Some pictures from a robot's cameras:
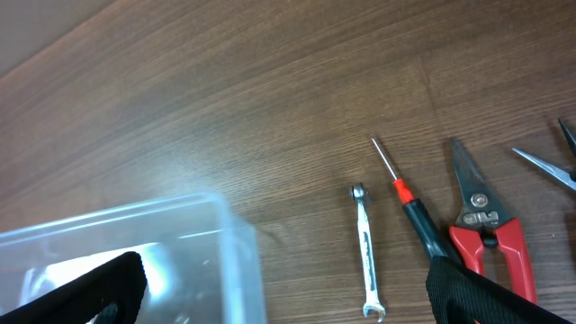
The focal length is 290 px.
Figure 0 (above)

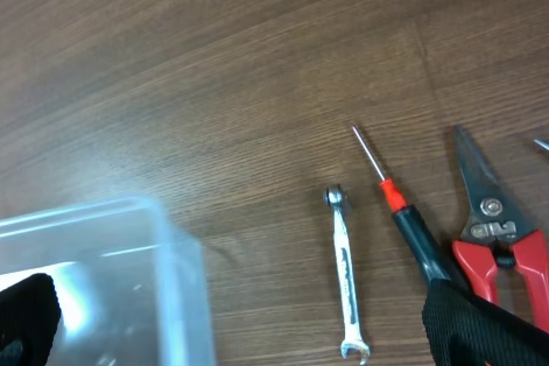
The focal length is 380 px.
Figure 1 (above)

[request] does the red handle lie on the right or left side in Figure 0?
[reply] right
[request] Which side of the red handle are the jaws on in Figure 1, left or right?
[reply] left
